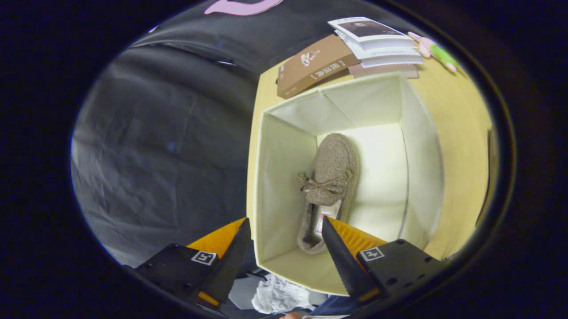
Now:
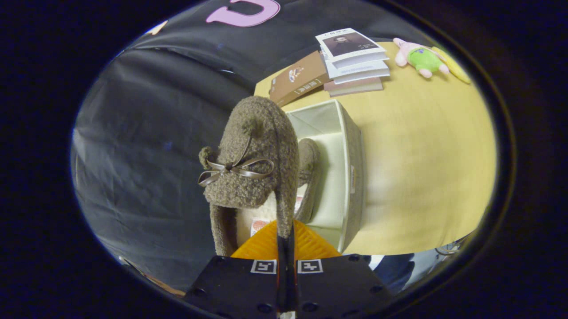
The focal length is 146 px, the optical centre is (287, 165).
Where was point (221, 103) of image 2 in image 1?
[220, 97]
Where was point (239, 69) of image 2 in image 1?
[240, 60]
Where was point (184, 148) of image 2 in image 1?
[178, 149]
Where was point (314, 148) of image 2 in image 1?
[349, 148]
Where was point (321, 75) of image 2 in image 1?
[344, 56]
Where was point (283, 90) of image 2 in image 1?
[296, 75]
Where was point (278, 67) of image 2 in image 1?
[285, 56]
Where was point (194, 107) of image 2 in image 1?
[189, 102]
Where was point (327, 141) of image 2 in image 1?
[362, 137]
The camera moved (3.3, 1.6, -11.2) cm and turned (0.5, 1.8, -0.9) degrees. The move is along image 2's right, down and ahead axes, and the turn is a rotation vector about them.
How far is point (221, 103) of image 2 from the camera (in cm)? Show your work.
Same point in image 1: (220, 97)
Lens distortion: too large to triangulate
Depth ≈ 72.1 cm
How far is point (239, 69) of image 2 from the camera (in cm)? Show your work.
Same point in image 1: (240, 60)
Lens distortion: too large to triangulate
Depth ≈ 70.5 cm
